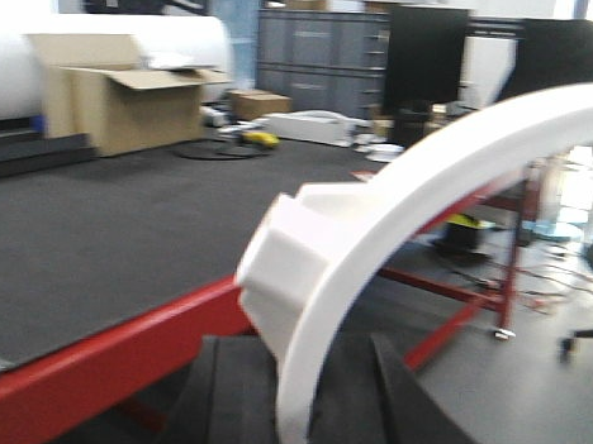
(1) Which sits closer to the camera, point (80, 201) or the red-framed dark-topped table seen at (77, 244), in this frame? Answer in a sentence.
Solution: Checking point (80, 201) against the red-framed dark-topped table seen at (77, 244), the one with less depth is the red-framed dark-topped table seen at (77, 244).
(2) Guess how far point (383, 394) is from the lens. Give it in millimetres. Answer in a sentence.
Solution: The range from the camera to point (383, 394) is 92 millimetres.
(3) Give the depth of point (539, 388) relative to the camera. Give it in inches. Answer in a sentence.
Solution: In this image, the depth of point (539, 388) is roughly 138.9 inches.
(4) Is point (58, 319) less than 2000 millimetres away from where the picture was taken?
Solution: Yes
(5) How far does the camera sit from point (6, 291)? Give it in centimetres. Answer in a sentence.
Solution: From where the picture was taken, point (6, 291) is about 88.1 centimetres away.
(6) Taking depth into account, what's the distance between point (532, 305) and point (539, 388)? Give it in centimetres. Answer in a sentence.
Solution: A string stretched from point (532, 305) to point (539, 388) would measure 106.0 centimetres.
